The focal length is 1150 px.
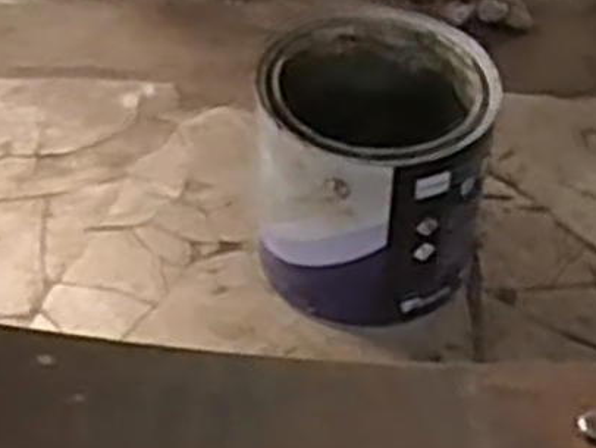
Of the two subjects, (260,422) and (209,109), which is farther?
(209,109)

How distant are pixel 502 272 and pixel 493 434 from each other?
0.390 meters

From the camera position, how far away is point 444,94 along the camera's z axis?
30.55 inches

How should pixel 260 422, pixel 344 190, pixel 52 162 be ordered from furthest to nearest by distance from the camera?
pixel 52 162 > pixel 344 190 > pixel 260 422

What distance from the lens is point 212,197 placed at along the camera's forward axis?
2.737ft

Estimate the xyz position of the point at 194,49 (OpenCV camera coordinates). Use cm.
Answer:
(-8.4, -14.2, 95.5)

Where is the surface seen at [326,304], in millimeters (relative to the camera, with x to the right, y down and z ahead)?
(19, 54, 765)

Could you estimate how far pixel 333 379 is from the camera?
1.406 feet

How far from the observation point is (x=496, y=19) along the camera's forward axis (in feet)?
3.163

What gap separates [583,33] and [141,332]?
0.444 m

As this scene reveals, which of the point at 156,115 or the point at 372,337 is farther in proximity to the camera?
the point at 156,115

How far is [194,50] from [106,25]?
0.075m

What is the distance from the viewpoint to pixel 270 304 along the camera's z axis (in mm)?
766

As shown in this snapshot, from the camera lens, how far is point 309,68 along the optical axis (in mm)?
772

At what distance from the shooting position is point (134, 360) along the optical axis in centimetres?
40.5

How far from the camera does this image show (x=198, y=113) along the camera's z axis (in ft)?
2.960

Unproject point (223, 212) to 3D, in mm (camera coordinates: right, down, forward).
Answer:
(-52, -8, 824)

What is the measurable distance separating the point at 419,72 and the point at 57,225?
0.273 meters

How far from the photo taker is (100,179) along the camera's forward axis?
2.788 ft

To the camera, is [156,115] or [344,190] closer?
[344,190]

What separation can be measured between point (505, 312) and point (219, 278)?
19.5 centimetres

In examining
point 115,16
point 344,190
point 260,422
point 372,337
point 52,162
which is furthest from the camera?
point 115,16

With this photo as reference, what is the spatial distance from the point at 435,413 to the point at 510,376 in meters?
0.035
